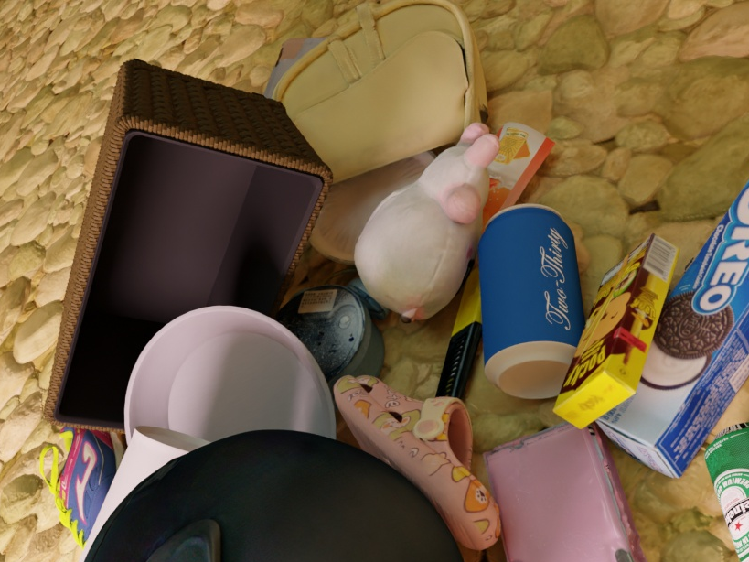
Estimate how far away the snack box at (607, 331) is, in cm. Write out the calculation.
Opposite edges: (655, 234), (581, 429)
Real size across the view ≈ 14.6 cm
Apparent size = √((655 − 581)² + (429 − 234)²) = 209 px
Focal length ≈ 840 px
Depth = focal length × real size ÷ apparent size = 840 × 14.6 ÷ 209 = 58.7 cm
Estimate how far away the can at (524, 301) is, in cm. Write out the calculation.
Opposite edges: (525, 204), (537, 400)
Real size across the view ≈ 15.7 cm
Apparent size = √((537 − 525)² + (400 − 204)²) = 196 px
Depth = focal length × real size ÷ apparent size = 840 × 15.7 ÷ 196 = 67.3 cm
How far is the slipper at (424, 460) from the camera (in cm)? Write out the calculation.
Opposite edges: (339, 379), (500, 536)
Real size across the view ≈ 17.2 cm
Apparent size = √((500 − 339)² + (536 − 379)²) = 225 px
Depth = focal length × real size ÷ apparent size = 840 × 17.2 ÷ 225 = 64.2 cm
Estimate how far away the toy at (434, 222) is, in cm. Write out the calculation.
Opposite edges: (479, 122), (386, 308)
Real size across the view ≈ 18.2 cm
Apparent size = √((479 − 386)² + (308 − 122)²) = 208 px
Depth = focal length × real size ÷ apparent size = 840 × 18.2 ÷ 208 = 73.5 cm
